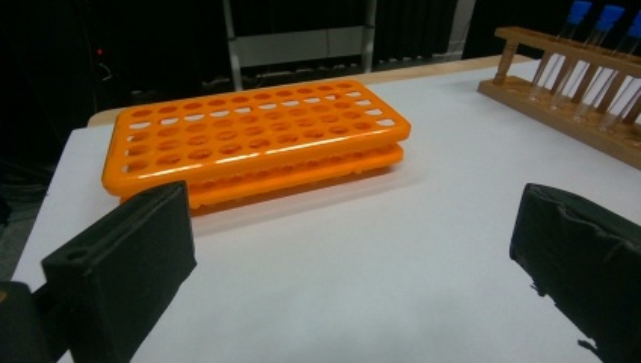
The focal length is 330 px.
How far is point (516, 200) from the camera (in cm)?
28.1
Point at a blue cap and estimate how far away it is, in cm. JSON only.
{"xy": [578, 17], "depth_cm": 35.3}
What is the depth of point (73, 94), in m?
1.165
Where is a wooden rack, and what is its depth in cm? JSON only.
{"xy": [616, 139], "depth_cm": 33.6}
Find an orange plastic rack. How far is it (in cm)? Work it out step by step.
Location: (248, 142)
Edge pixels: (105, 165), (407, 122)
Size in pixels = sqrt((407 - 105)**2 + (165 - 122)**2) = 305 px
Physical size ~ 24.1 cm
Distance from the camera = focal length * physical size / size in pixels = 330 * 24.1 / 305 = 26.1 cm
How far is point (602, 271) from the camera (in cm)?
6.2
